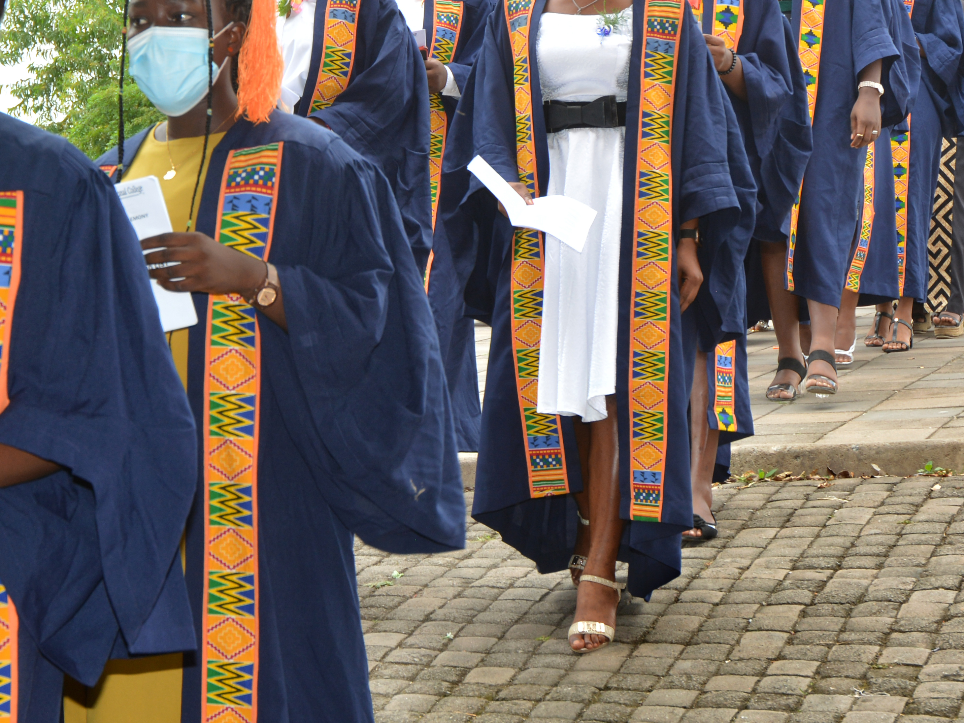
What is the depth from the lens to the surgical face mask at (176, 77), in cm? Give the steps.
Edges: (170, 26), (170, 116)
Actual size parallel to the image plane ≈ 11.4 cm
Size in pixels = 116 − 26 = 90 px
Focal length ≈ 2910 px
Depth = focal length × actual size ÷ size in pixels = 2910 × 11.4 ÷ 90 = 368.6 cm
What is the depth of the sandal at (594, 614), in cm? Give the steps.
Edges: (592, 565), (580, 652)
Actual size parallel to the image plane ≈ 18.0 cm
Size in pixels = √((592 − 580)² + (652 − 565)²) = 88 px
Depth = focal length × actual size ÷ size in pixels = 2910 × 18.0 ÷ 88 = 595.2 cm
